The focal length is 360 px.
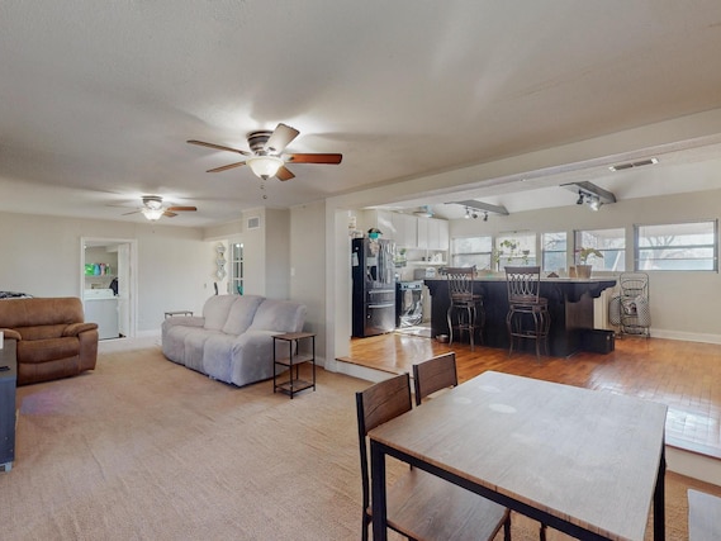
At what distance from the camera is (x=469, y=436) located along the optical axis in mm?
1232

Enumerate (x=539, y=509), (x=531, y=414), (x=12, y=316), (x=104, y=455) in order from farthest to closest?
(x=12, y=316), (x=104, y=455), (x=531, y=414), (x=539, y=509)

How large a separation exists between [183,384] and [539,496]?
13.8 ft

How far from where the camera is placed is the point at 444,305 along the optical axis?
19.0 feet

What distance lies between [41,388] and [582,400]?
5292 millimetres

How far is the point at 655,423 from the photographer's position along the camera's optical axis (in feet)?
4.32

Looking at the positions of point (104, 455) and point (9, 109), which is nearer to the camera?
point (9, 109)

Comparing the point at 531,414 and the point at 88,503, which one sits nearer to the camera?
the point at 531,414

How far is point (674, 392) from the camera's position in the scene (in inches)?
134

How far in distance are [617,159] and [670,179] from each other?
4.27m

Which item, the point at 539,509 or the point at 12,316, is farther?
the point at 12,316

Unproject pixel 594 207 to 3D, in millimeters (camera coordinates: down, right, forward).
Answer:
(-1089, 4027, 6222)

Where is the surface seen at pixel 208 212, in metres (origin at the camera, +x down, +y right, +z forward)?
(-0.98, -2.57, 6.05)

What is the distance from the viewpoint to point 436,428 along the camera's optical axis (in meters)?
1.29

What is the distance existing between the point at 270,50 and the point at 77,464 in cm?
292

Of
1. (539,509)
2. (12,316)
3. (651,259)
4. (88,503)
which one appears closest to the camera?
(539,509)

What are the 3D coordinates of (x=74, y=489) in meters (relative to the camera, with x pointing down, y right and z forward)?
(1.34, -1.75, 2.18)

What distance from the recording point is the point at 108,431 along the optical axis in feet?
9.71

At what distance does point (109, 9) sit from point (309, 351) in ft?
14.1

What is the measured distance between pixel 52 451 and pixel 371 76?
3391mm

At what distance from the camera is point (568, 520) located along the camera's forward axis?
2.75 ft

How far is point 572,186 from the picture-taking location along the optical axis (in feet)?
18.5

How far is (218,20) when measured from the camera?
144 cm
